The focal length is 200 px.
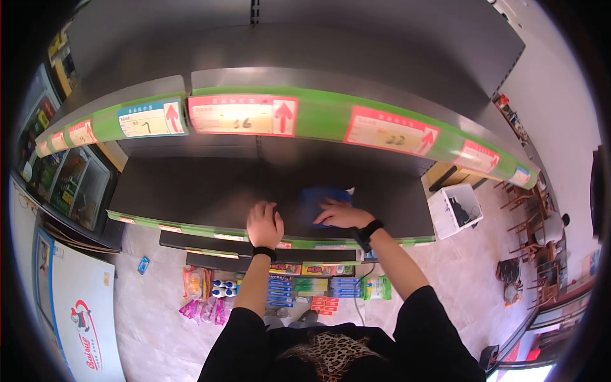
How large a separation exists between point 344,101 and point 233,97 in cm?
8.4

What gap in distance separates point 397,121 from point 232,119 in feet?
0.448

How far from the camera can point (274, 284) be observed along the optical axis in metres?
1.221

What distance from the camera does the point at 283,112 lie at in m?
0.139

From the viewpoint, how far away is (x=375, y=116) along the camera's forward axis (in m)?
0.142

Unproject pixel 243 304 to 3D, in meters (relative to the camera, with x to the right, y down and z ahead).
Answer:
(-0.114, 0.191, 0.289)

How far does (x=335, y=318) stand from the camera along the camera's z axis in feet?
3.827

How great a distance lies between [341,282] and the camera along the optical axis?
46.53 inches

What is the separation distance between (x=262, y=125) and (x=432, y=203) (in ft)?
6.171

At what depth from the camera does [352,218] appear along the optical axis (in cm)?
44.3

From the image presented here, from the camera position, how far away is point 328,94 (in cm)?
12.9

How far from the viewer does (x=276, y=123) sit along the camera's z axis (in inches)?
5.81

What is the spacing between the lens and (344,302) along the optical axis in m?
1.243

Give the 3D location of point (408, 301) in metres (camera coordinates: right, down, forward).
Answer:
(0.195, 0.208, 0.306)

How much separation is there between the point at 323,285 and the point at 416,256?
0.891 m

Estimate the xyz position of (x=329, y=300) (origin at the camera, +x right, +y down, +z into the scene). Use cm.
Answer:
(13.7, 72.4, 119.3)

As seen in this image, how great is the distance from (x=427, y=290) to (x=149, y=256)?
70.04 inches
